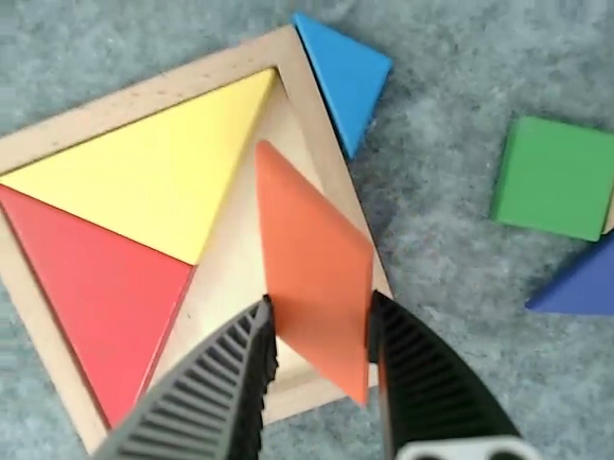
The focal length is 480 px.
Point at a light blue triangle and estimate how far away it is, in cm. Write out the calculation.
Pixel: (345, 71)
Endpoints: (319, 87), (390, 59)
Span in the image = sqrt((390 - 319)^2 + (87 - 59)^2) = 76 px
Physical span ≈ 2.4 cm
Depth = focal length * physical span / span in the image = 480 * 2.4 / 76 = 15.2 cm
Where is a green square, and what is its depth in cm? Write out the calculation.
Pixel: (557, 177)
Endpoints: (501, 166), (613, 189)
Span in the image = sqrt((613 - 501)^2 + (189 - 166)^2) = 114 px
Physical span ≈ 3.5 cm
Depth = focal length * physical span / span in the image = 480 * 3.5 / 114 = 14.7 cm
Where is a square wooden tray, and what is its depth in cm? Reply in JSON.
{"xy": [139, 98], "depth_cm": 15.2}
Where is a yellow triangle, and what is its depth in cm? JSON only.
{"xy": [160, 172], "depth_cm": 15.9}
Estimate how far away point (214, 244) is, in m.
0.163
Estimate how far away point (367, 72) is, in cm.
14.9
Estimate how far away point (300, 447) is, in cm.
17.6
